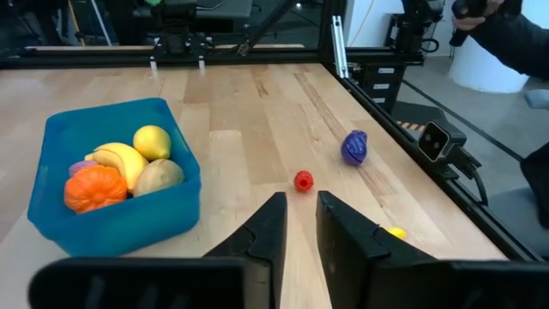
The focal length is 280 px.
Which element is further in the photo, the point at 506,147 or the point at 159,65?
the point at 506,147

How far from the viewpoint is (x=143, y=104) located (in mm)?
345

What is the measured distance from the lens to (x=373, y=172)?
0.36m

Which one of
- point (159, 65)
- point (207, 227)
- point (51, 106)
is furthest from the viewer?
point (159, 65)

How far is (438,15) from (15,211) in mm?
862

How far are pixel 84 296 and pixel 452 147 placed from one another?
1.286ft

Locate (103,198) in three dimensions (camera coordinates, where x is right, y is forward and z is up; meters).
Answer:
(-0.163, 0.259, -0.038)

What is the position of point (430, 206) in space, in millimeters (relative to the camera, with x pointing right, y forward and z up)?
(172, 310, -55)

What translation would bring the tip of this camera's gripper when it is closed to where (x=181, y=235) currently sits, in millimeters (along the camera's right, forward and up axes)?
(-101, 155, -55)

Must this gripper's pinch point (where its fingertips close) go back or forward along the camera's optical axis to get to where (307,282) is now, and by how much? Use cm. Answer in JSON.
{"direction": "forward", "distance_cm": 12.1}

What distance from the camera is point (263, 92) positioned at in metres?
0.55

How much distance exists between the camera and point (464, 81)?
3223 mm

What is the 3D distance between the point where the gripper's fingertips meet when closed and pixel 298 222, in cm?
18.0

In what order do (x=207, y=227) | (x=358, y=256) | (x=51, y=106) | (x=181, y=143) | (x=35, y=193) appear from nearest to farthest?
(x=358, y=256) < (x=35, y=193) < (x=207, y=227) < (x=181, y=143) < (x=51, y=106)

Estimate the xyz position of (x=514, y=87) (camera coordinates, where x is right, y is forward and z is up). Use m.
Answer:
(2.627, 3.044, 0.774)

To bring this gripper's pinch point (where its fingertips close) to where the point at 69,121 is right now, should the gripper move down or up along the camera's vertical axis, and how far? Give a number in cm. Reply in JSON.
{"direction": "up", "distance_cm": 6.1}

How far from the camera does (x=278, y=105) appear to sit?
504 mm

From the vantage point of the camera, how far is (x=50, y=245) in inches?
9.84

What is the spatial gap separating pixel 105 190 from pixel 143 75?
41.1cm

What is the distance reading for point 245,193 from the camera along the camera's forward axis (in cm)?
31.5

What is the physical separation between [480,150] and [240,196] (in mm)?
2353

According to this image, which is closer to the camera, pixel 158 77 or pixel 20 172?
pixel 20 172

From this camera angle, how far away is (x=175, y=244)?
10.12 inches

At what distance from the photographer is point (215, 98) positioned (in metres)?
0.52

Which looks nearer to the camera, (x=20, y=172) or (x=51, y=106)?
(x=20, y=172)

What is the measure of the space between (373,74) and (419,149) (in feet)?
1.41

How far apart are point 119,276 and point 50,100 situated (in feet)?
1.96
